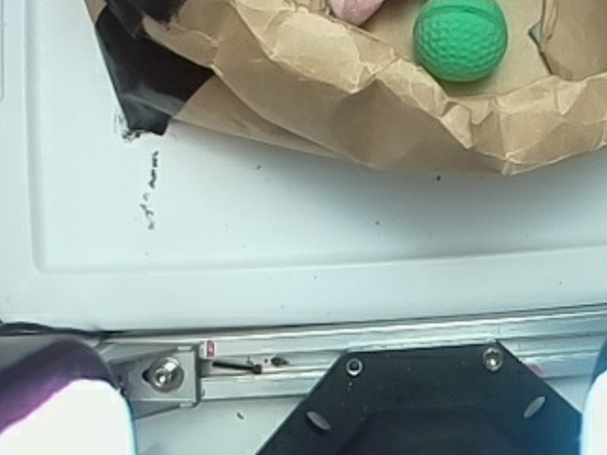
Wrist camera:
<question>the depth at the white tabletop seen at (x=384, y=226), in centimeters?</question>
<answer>29.4 cm</answer>
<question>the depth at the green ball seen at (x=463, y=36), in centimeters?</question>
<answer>24.9 cm</answer>
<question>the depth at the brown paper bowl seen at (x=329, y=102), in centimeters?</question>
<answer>17.8 cm</answer>
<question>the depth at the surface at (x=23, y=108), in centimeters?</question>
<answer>30.9 cm</answer>
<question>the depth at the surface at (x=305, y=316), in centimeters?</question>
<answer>29.9 cm</answer>
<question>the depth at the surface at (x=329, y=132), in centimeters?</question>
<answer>19.0 cm</answer>
